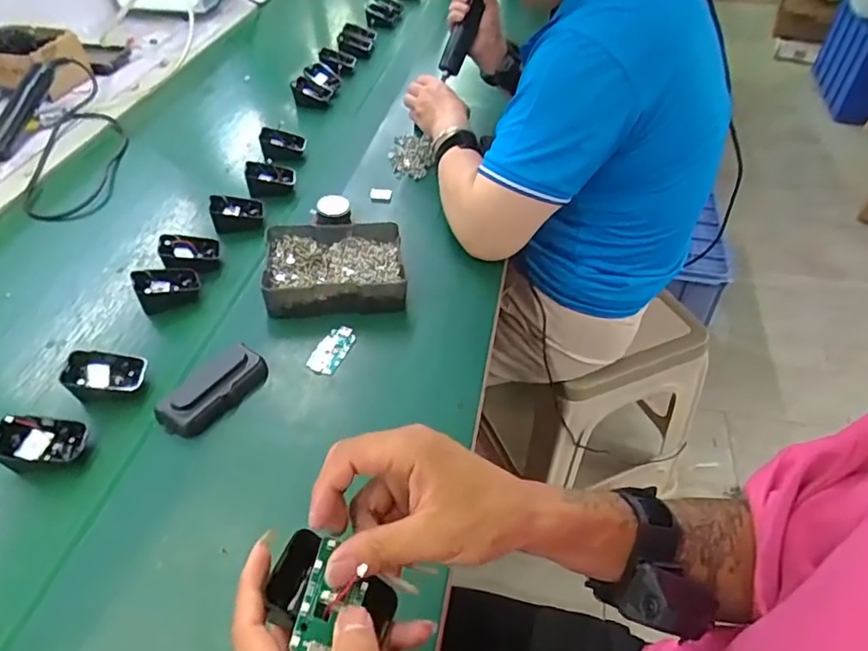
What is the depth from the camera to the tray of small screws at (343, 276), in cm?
67.8
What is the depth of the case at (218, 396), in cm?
55.4
